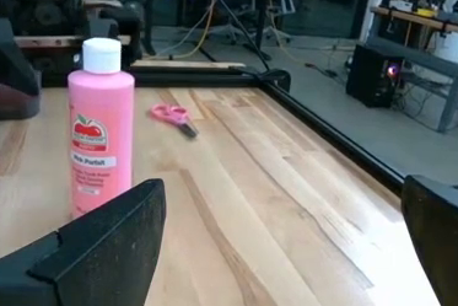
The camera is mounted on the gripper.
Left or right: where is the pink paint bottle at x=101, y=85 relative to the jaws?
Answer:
Left.
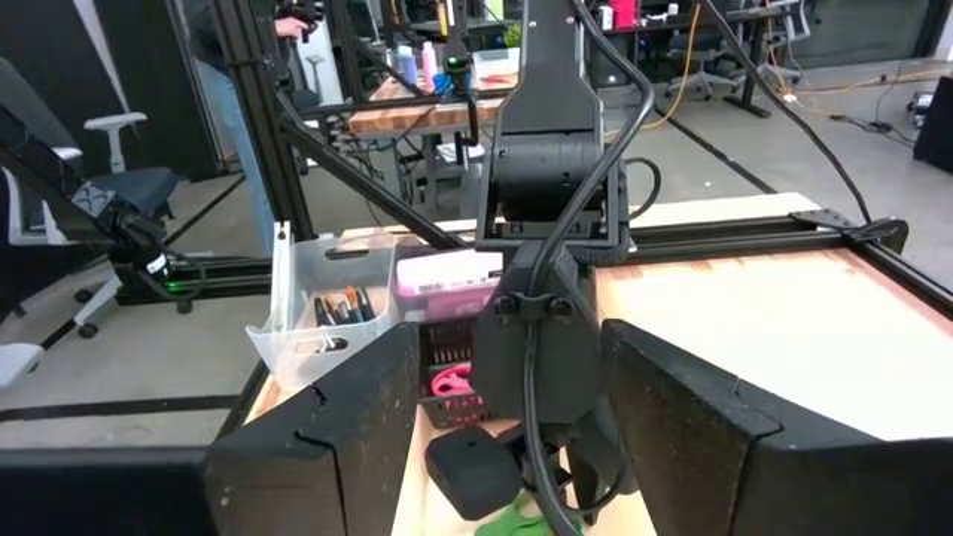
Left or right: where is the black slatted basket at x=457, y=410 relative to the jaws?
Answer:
Left.
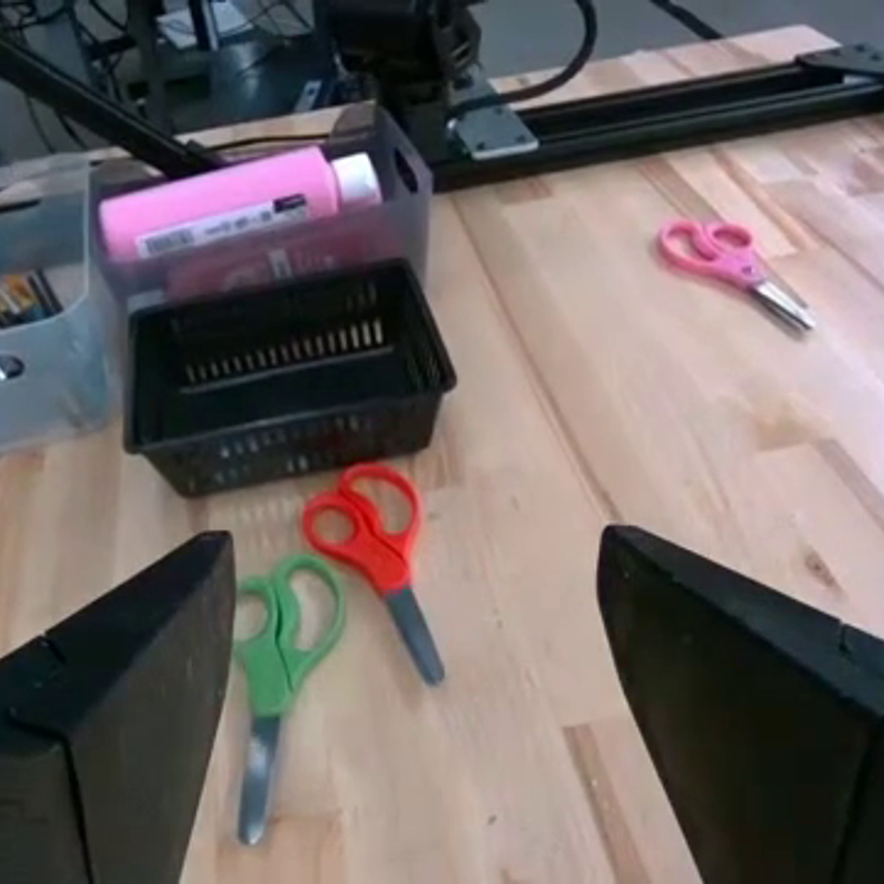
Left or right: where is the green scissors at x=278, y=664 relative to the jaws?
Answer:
Left.
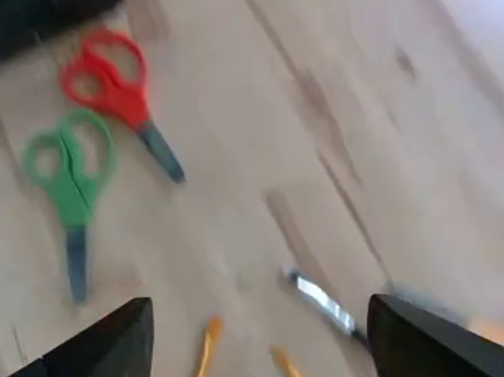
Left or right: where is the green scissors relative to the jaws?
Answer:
Left.
